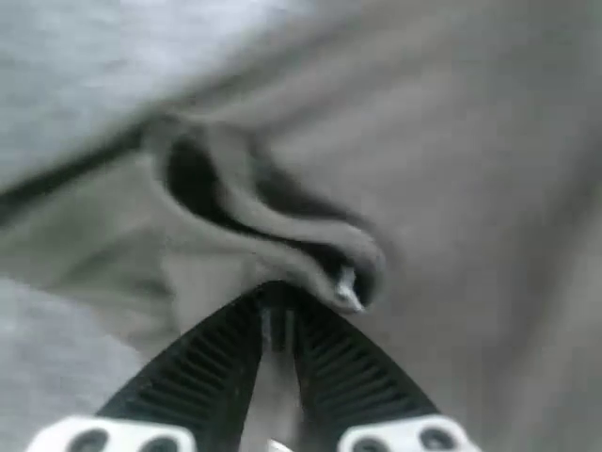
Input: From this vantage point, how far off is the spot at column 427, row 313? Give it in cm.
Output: about 13.5 cm
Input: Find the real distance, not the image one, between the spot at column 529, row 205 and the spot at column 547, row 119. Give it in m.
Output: about 0.025 m
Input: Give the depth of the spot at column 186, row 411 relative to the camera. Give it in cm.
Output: about 8.2 cm
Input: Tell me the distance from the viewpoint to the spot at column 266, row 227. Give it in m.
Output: about 0.120 m
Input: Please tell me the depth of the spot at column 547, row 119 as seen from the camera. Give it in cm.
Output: about 11.5 cm
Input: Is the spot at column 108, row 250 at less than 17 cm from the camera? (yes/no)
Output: yes
